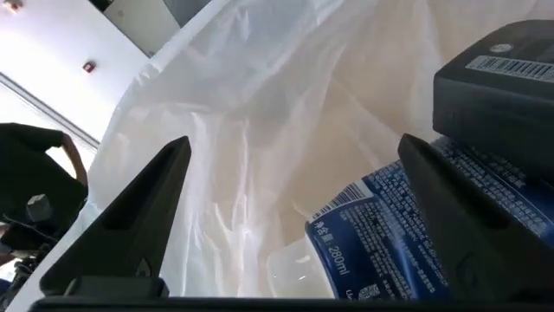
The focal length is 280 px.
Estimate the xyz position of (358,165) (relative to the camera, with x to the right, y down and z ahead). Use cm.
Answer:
(6.1, 0.6, 21.3)

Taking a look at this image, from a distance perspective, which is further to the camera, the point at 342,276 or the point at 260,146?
the point at 260,146

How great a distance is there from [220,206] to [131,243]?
13.5 cm

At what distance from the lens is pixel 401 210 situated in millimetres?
133

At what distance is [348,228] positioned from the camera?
0.13m

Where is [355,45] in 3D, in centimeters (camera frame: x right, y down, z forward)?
(5.5, -8.0, 20.3)

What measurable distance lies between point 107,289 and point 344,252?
9.5cm

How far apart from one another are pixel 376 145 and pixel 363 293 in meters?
0.12

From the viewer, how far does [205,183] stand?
19.7 cm

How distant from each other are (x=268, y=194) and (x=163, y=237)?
131mm

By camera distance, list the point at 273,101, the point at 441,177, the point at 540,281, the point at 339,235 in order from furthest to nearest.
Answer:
the point at 273,101 > the point at 339,235 > the point at 441,177 > the point at 540,281

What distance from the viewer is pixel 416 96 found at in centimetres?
20.4

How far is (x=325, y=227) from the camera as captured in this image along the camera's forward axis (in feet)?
0.45

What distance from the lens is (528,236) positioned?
2.90 inches

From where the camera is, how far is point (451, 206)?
0.09 m

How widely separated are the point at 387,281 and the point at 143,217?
10.1cm

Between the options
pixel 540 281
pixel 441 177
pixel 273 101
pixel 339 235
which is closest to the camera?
pixel 540 281

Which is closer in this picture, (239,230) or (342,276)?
(342,276)

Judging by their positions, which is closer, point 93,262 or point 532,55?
point 93,262

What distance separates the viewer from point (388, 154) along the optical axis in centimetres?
20.6

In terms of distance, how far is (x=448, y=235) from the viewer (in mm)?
90

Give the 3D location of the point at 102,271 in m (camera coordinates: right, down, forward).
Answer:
(-0.040, 0.026, 0.065)

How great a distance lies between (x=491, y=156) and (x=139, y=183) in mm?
149
